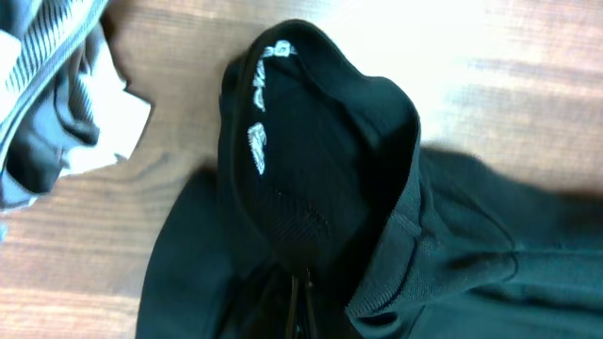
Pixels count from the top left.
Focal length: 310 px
What depth would a depth sensor at the camera report for pixel column 308, row 185?
Answer:
About 21.0 centimeters from the camera.
Depth reading at pixel column 92, row 189?
Answer:
That's 21.6 centimeters.
Measure how far pixel column 570, row 322 and pixel column 92, row 189 are from each other.
Answer:
About 39.2 centimeters.
Calculate the distance from pixel column 583, row 72 to pixel column 308, row 185.
Answer:
approx 20.8 centimeters
I'm wondering how far pixel column 350, row 99 is from pixel column 513, row 211.
Answer:
Around 15.0 centimeters.
How far is pixel column 570, row 322 from me, looking through this camera?
Answer:
It's roughly 25.4 centimeters from the lens.
Depth of pixel column 324, row 156 from the viewer?
Answer:
I'd say 21.0 centimeters.
How much distance separates the camera from pixel column 513, row 211?
Answer:
Around 22.6 centimeters.
